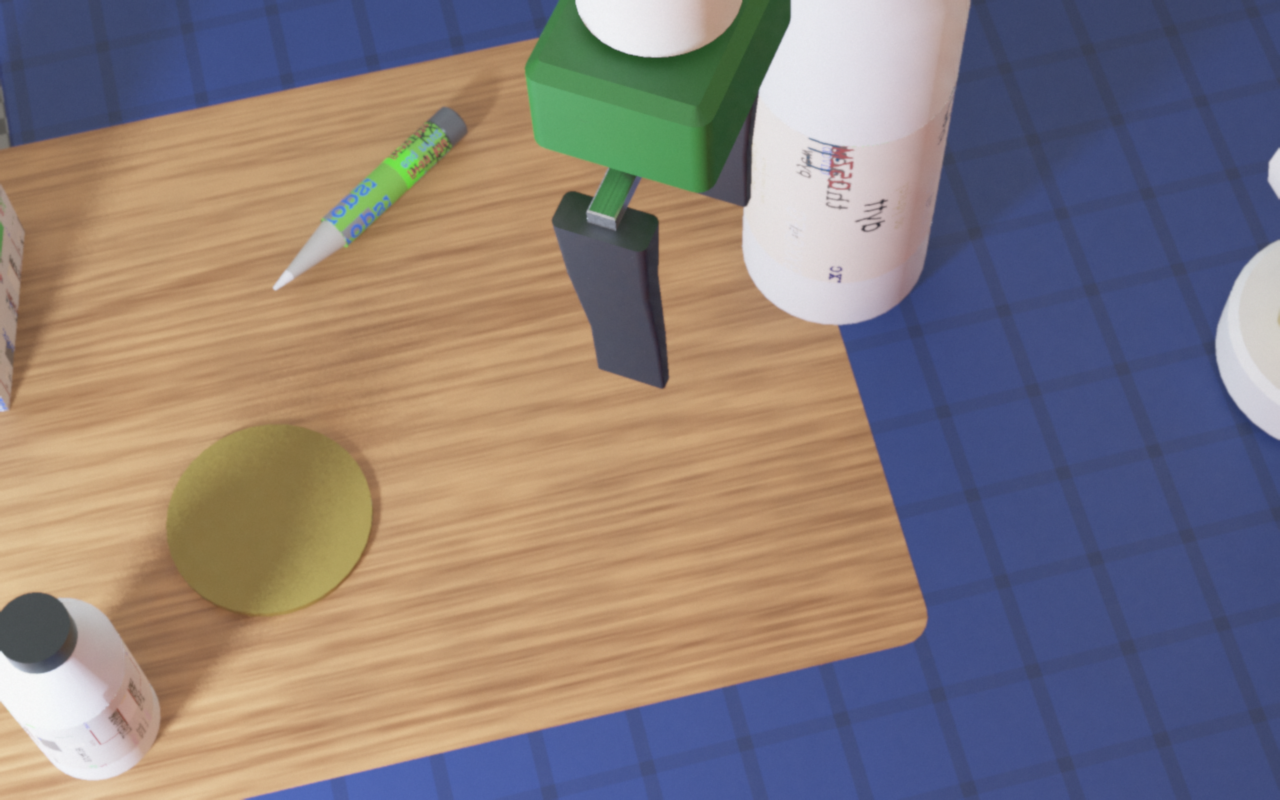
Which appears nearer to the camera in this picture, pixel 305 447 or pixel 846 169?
pixel 846 169

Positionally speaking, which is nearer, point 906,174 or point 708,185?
point 708,185

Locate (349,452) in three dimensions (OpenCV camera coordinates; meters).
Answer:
(-0.134, 0.024, 1.064)

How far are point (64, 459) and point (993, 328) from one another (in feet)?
1.436

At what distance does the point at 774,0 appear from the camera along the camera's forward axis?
648mm

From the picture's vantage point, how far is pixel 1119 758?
39.04 inches

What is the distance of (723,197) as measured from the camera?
2.536 ft

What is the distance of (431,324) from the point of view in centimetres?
109.3

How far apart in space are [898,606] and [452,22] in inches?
15.05

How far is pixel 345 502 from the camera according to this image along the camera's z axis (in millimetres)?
1049

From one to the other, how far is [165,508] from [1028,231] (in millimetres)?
428

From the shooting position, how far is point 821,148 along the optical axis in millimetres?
955

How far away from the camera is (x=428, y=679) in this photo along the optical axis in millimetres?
1014

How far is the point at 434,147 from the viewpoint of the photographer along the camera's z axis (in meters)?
1.119

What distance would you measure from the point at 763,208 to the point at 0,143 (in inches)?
53.46

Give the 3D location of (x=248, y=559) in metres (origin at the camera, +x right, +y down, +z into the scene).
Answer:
(-0.176, 0.072, 1.037)

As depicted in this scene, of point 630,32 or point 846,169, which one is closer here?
point 630,32

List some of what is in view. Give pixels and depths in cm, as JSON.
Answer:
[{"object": "bottle", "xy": [75, 686], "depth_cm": 92.1}]
